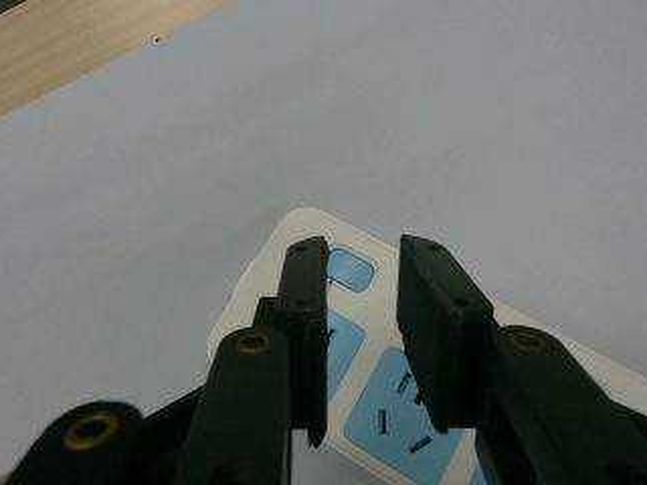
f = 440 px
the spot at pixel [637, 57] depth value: 21 centimeters
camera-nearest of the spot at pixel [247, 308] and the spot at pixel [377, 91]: the spot at pixel [247, 308]
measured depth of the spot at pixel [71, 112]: 23 centimeters
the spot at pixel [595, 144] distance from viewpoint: 20 centimeters
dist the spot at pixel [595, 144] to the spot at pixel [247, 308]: 17 centimeters
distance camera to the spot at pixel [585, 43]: 21 centimeters
